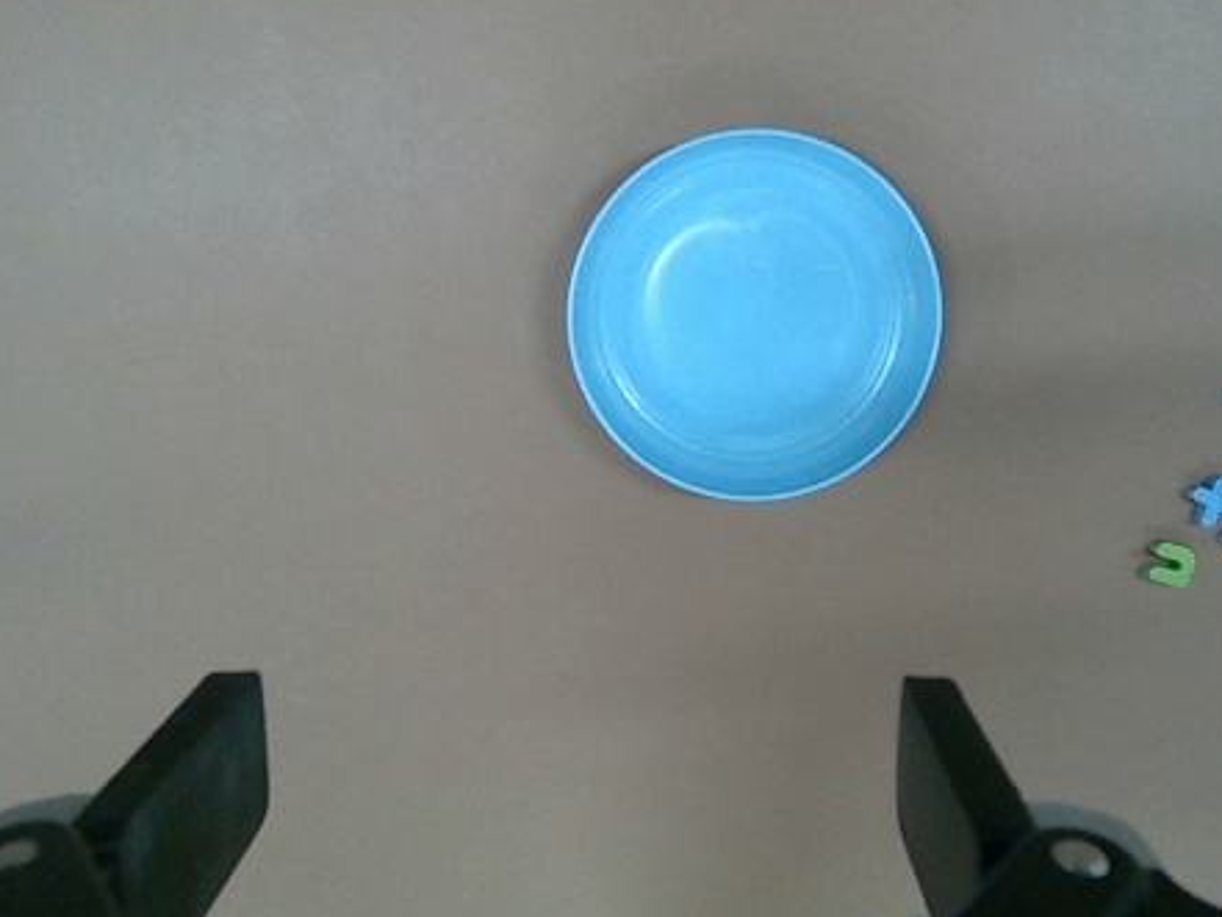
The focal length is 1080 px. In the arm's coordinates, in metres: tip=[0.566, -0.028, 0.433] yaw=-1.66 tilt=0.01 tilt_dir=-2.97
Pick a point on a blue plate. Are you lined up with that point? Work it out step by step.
Blue plate: pixel (755, 300)
Going straight down, the gripper lands at: (629, 370)
Gap right in the image ≈ 0.070 m
Gap up in the image ≈ 0.037 m
Image right, in the arm's axes = (cos(yaw), sin(yaw)) = (cos(-1.66), sin(-1.66)) = (-0.089, -0.996)
Image up, in the arm's axes = (-sin(yaw), cos(yaw)) = (0.996, -0.089)
Move = gap right × image right + gap up × image up = 0.070 × (-0.089, -0.996) + 0.037 × (0.996, -0.089) = (0.031, -0.073) m
New position = tip + move = (0.566, -0.028) + (0.031, -0.073) = (0.597, -0.101) m
Distance to move = √(0.031² + (-0.073)²) = 0.079 m
Lined up (within 0.02 m)? 0.079 ≥ 0.02, so no
